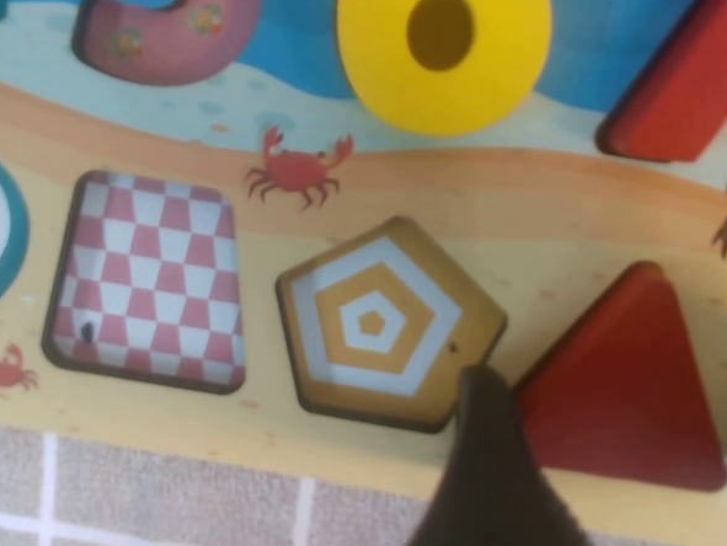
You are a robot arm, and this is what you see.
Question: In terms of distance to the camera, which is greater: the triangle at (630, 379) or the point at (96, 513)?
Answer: the point at (96, 513)

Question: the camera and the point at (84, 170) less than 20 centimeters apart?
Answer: yep

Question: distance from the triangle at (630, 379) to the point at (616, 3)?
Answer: 5.6 centimeters

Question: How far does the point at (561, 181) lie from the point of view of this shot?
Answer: 11.3 centimeters

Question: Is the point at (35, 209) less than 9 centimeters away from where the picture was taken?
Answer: nope

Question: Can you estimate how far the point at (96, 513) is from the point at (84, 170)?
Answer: 6.6 centimeters

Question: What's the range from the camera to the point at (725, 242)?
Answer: 11.3 centimeters

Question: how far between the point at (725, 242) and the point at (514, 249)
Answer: 3.1 centimeters

